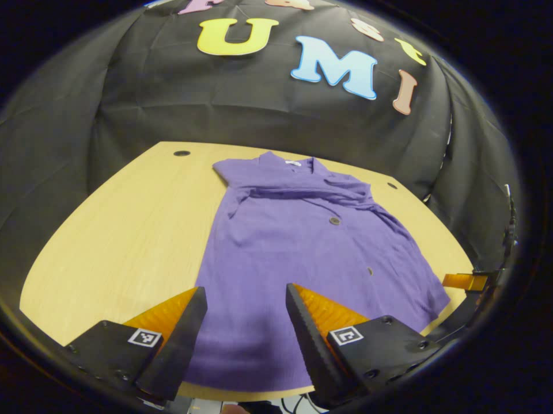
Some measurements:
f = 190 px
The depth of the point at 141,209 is 28 cm.
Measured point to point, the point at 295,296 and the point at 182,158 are 55 cm apart.
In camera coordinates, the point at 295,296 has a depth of 12 cm.
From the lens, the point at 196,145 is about 64 cm away.
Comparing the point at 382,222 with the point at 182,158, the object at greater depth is the point at 182,158.
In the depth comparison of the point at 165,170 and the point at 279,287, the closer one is the point at 279,287.
